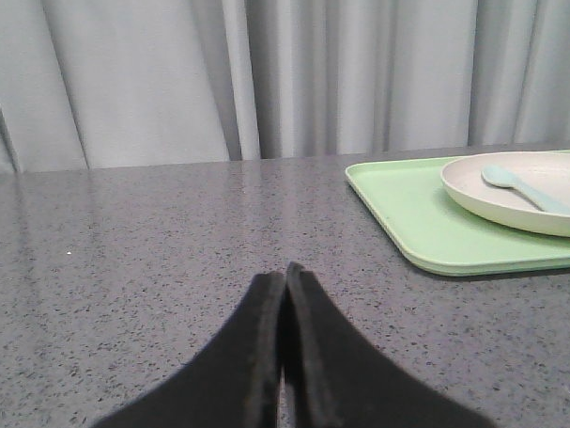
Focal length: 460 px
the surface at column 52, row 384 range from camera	9.6 inches
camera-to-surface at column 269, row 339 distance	3.4 inches
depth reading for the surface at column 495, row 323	10.9 inches
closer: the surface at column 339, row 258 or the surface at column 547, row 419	the surface at column 547, row 419
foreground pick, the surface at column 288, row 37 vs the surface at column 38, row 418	the surface at column 38, row 418
